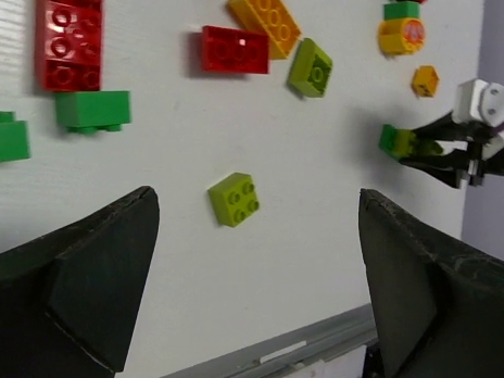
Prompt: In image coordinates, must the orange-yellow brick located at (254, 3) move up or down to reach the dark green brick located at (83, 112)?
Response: down

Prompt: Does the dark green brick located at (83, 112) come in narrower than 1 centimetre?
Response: No.

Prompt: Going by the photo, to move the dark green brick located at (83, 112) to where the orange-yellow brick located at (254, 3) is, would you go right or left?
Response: right

